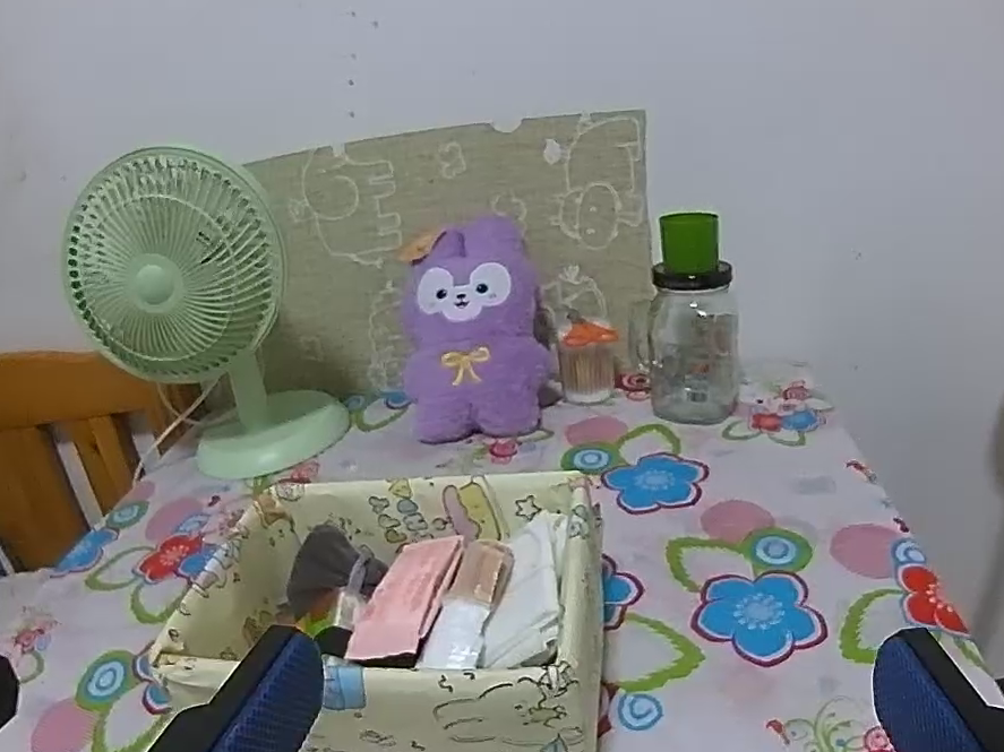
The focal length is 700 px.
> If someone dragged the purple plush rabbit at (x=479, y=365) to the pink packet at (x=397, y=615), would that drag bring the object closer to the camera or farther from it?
Closer
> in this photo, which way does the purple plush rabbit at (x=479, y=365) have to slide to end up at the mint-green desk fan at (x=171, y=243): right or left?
Left
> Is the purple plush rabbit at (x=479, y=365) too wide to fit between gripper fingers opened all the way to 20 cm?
No
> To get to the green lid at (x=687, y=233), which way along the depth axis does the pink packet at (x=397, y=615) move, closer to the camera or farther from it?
Farther
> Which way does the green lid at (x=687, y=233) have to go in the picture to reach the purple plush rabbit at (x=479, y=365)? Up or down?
Down
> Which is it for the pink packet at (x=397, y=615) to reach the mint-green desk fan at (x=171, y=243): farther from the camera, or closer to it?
Farther
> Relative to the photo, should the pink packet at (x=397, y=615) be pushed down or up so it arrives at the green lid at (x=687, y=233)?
Up
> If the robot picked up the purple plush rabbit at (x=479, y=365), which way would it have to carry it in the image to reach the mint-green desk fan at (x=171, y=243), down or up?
Up
